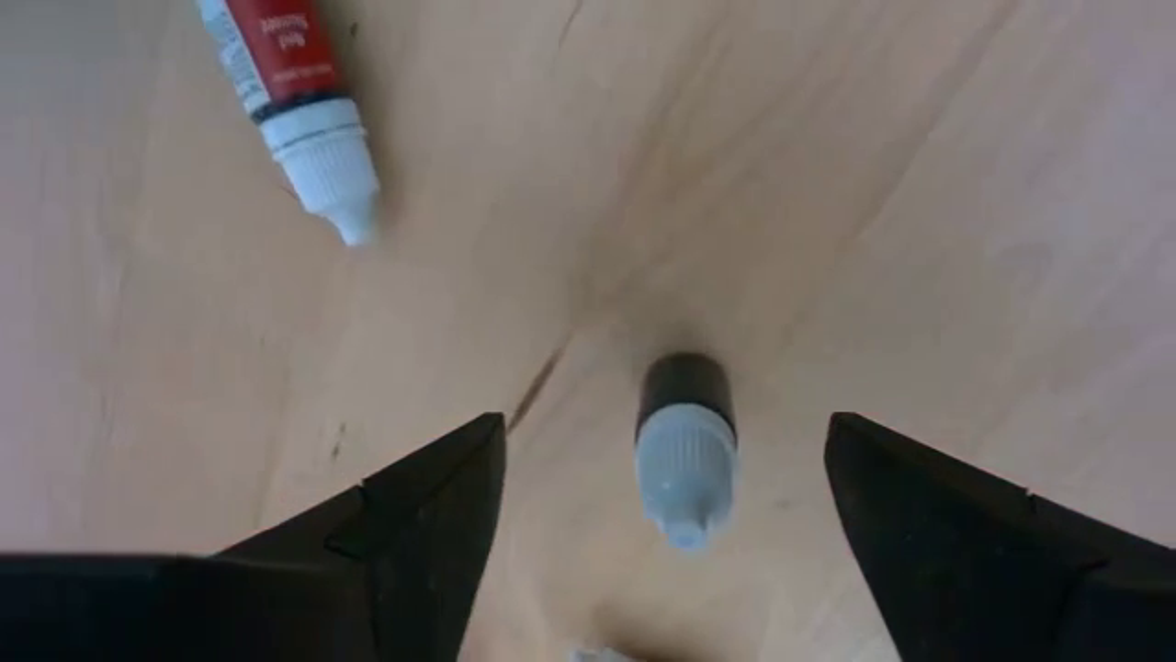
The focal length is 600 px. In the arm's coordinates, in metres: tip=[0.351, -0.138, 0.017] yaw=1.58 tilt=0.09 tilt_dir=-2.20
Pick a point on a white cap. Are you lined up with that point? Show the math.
White cap: pixel (684, 447)
Going straight down, the gripper lands at: (648, 441)
Gap right in the picture ≈ 0.006 m
Gap up in the picture ≈ 0.004 m
Picture right, in the arm's axes = (cos(yaw), sin(yaw)) = (cos(1.58), sin(1.58)) = (-0.009, 1.000)
Picture up, in the arm's axes = (-sin(yaw), cos(yaw)) = (-1.000, -0.009)
Move = gap right × picture right + gap up × picture up = 0.006 × (-0.009, 1.000) + 0.004 × (-1.000, -0.009) = (-0.004, 0.006) m
Goal = tip + move = (0.351, -0.138) + (-0.004, 0.006) = (0.347, -0.132) m
Distance to move = √((-0.004)² + 0.006²) = 0.007 m
Lined up (within 0.02 m)? 0.007 < 0.02, so yes
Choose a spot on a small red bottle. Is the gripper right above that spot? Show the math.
Small red bottle: pixel (285, 76)
Going straight down, the gripper lands at: (648, 441)
Gap right in the picture ≈ -0.062 m
Gap up in the picture ≈ 0.064 m
Picture right, in the arm's axes = (cos(yaw), sin(yaw)) = (cos(1.58), sin(1.58)) = (-0.009, 1.000)
Picture up, in the arm's axes = (-sin(yaw), cos(yaw)) = (-1.000, -0.009)
Move = gap right × picture right + gap up × picture up = -0.062 × (-0.009, 1.000) + 0.064 × (-1.000, -0.009) = (-0.063, -0.063) m
Goal = tip + move = (0.351, -0.138) + (-0.063, -0.063) = (0.288, -0.201) m
Distance to move = √((-0.063)² + (-0.063)²) = 0.089 m
Lined up (within 0.02 m)? 0.089 ≥ 0.02, so no
